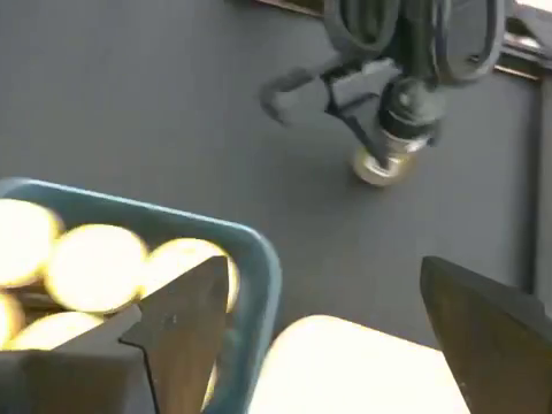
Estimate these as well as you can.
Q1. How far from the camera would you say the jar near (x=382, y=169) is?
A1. 33.3 cm.

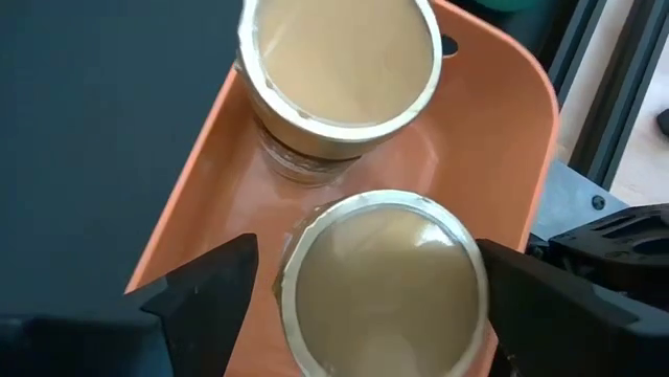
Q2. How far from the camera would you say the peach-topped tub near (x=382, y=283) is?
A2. 9.0 cm.

